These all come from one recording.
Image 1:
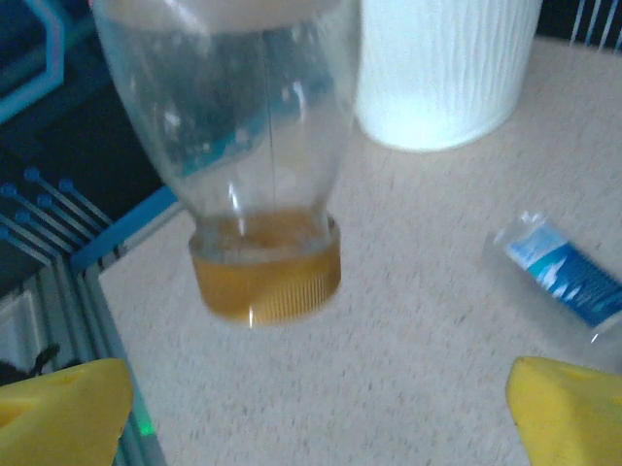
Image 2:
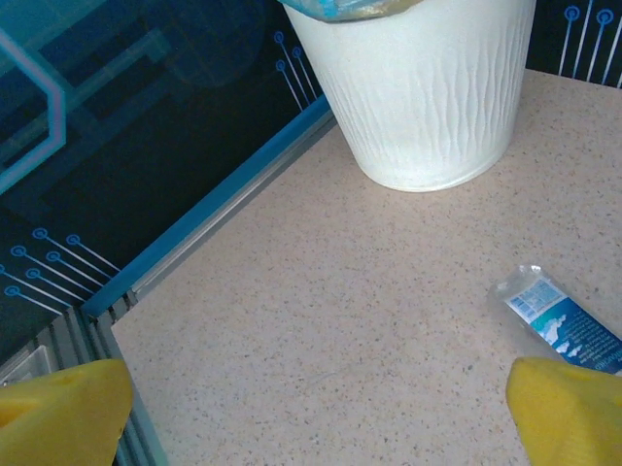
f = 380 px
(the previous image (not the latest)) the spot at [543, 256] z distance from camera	303 millimetres
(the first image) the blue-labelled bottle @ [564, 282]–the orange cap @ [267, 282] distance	281 millimetres
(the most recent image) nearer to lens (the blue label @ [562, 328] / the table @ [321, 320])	The blue label
